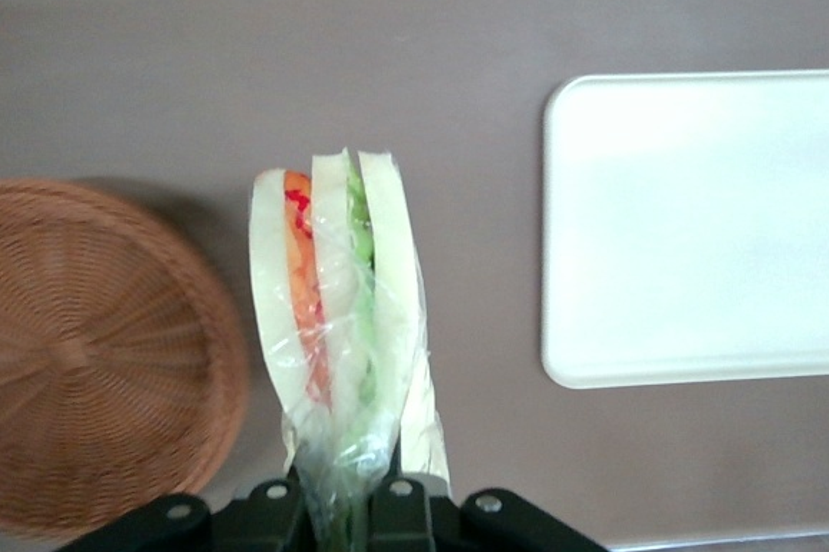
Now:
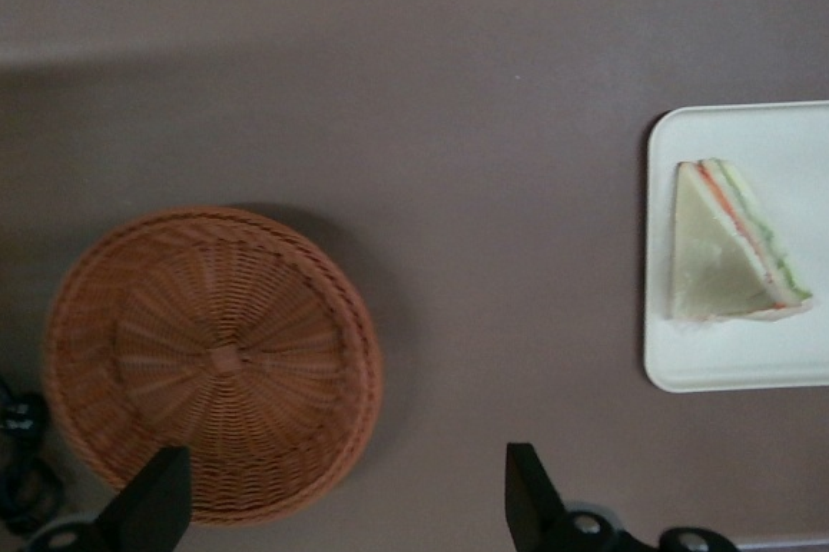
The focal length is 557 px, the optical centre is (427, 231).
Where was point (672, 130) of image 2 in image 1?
[574, 101]
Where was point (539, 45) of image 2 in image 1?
[424, 0]
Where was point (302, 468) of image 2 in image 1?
[160, 476]
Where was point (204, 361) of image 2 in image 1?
[44, 357]
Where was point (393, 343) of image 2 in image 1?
hidden
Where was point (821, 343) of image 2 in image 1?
[731, 336]
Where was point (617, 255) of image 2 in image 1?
[514, 239]
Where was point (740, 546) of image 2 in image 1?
[645, 548]
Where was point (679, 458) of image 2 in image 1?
[581, 458]
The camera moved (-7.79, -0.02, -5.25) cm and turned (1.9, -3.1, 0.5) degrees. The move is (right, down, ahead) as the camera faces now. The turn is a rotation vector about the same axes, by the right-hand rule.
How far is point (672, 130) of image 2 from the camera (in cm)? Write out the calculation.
In image 1: (574, 101)
Lens distortion: small
Without the rotation = (574, 101) rotated by (-1.9, 3.1, -0.5) degrees = (604, 117)
Disparity in x = 604 - 672 = -68 px
Pixels from centre = 604 - 427 = 177 px
Depth = (focal length * move right - pixels from centre * move ahead) / disparity = (557 * (-7.79) - 177 * (-5.25)) / (-68) = (-4339.03 - (-929.25)) / (-68) = -3409.78 / (-68) = 50.1 cm
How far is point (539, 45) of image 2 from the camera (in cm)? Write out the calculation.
In image 1: (424, 0)
Lens distortion: small
Without the rotation = (424, 0) rotated by (-1.9, 3.1, -0.5) degrees = (452, 21)
Disparity in x = 452 - 539 = -87 px
Pixels from centre = 452 - 427 = 25 px
Depth = (focal length * move right - pixels from centre * move ahead) / disparity = (557 * (-7.79) - 25 * (-5.25)) / (-87) = (-4339.03 - (-131.25)) / (-87) = -4207.78 / (-87) = 48.4 cm
